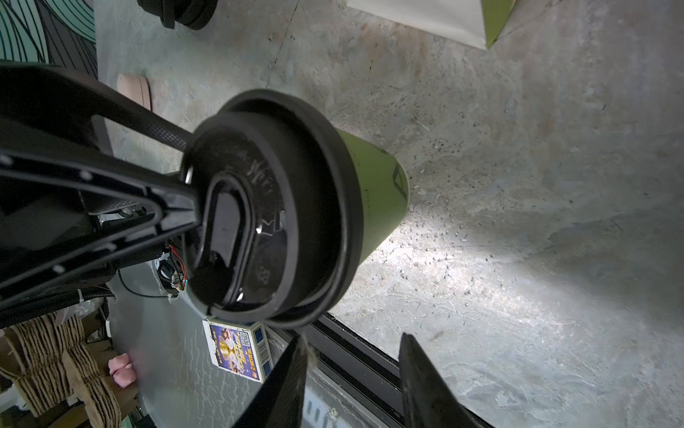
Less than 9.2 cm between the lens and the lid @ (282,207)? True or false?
true
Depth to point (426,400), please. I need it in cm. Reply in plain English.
Its depth is about 6.1 cm.
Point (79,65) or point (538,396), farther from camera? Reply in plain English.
The more distant is point (79,65).
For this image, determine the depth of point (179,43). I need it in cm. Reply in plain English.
It's about 29.7 cm away.
